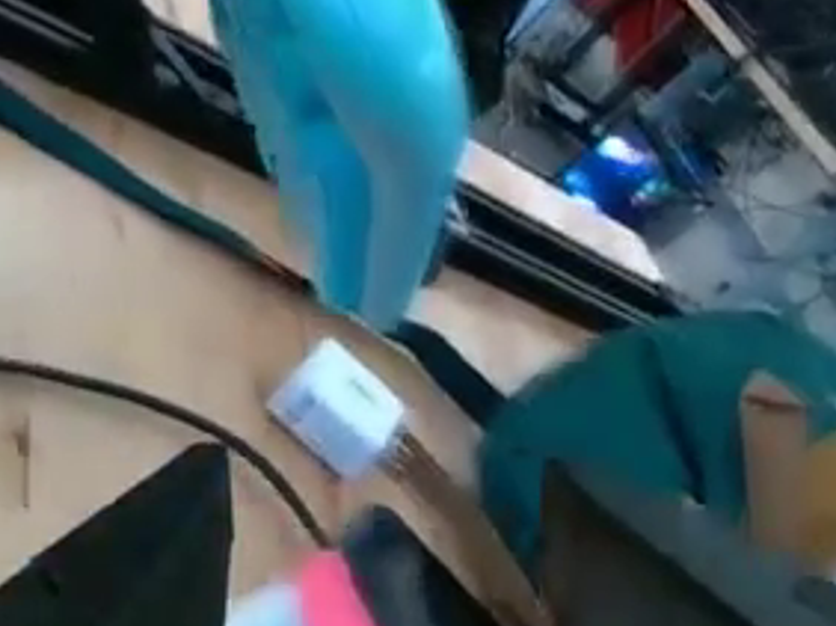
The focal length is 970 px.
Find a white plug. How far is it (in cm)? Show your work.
Position in the image: (339, 404)
Edges: (298, 371), (385, 452)
Size in pixels = √((385 − 298)² + (452 − 371)²) = 119 px
Actual size ≈ 4.5 cm
Distance from the camera = focal length × actual size ÷ size in pixels = 970 × 4.5 ÷ 119 = 36.7 cm
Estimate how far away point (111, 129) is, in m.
0.427
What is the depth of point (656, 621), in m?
0.078
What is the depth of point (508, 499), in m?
0.390
